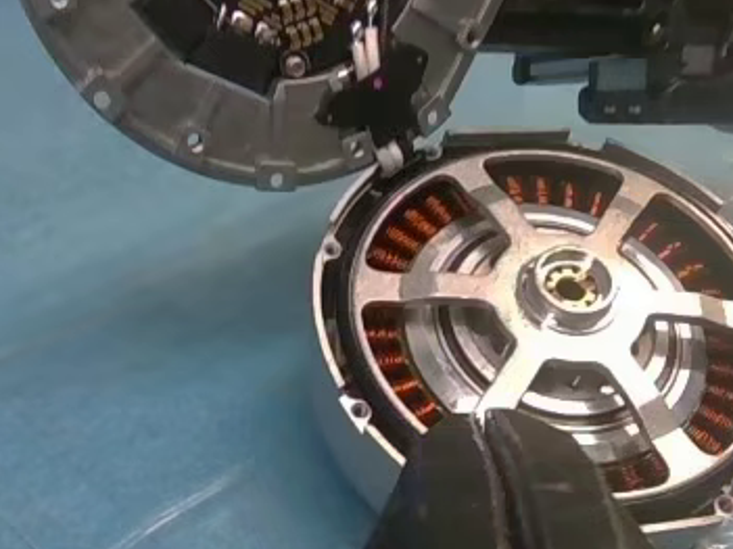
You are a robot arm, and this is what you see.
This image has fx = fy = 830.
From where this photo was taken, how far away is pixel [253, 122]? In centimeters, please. It's roughly 16 centimeters from the lens.
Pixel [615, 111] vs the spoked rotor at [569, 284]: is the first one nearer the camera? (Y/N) N
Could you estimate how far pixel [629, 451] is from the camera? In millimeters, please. Roughly 133 millimeters from the viewpoint.
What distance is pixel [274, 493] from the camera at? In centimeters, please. Somewhere near 15 centimeters.
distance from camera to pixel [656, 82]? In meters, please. Somewhere near 0.19 meters.
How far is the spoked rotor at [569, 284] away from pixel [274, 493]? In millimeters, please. That's roughly 67 millimeters.
